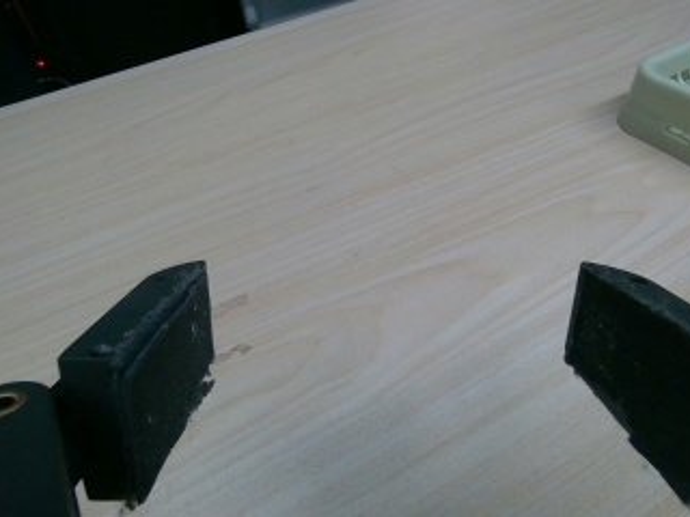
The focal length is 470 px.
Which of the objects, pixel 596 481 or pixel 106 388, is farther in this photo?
pixel 596 481

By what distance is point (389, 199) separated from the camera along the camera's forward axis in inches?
9.78

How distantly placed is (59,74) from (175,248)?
987 millimetres

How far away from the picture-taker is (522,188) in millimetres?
242

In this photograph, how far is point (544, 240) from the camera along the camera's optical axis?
21.5 cm

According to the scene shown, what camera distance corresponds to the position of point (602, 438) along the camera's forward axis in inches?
6.04

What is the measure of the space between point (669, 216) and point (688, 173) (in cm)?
3.7

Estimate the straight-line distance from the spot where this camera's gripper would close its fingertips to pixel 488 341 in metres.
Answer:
0.09

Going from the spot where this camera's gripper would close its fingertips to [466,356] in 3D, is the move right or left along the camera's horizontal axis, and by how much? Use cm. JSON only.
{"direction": "right", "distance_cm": 3.6}

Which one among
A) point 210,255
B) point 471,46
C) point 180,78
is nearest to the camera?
point 210,255

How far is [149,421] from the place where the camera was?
0.07 meters

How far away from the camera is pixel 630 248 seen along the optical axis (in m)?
0.21

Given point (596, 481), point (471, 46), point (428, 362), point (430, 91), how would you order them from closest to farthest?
point (596, 481), point (428, 362), point (430, 91), point (471, 46)

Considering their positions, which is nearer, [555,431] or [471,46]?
[555,431]

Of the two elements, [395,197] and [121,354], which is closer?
[121,354]

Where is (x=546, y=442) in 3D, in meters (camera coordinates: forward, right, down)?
(0.155, 0.067, 0.061)

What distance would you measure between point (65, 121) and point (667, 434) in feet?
1.35

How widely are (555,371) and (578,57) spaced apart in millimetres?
257

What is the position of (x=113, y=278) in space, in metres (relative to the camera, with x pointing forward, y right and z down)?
(0.233, -0.116, 0.010)

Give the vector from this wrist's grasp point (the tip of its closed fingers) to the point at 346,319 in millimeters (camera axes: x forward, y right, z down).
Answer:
(87, -11, 20)

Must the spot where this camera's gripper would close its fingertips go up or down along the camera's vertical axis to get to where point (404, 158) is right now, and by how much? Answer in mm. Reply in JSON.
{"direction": "up", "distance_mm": 65}

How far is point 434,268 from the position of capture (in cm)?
21.2

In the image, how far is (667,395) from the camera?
7.4 cm

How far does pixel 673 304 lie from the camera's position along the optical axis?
77 millimetres

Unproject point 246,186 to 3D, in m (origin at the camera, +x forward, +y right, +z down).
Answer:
(0.272, -0.057, -0.042)

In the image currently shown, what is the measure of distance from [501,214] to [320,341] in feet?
0.36

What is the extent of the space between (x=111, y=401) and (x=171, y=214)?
215 millimetres
